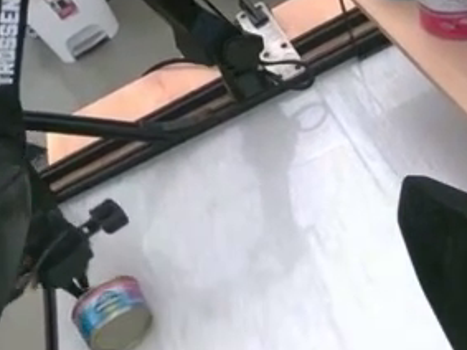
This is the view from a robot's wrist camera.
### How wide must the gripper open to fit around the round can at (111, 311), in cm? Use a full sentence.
The true width of the round can at (111, 311) is 8 centimeters.

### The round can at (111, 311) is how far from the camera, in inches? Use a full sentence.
The round can at (111, 311) is at a depth of 23 inches.

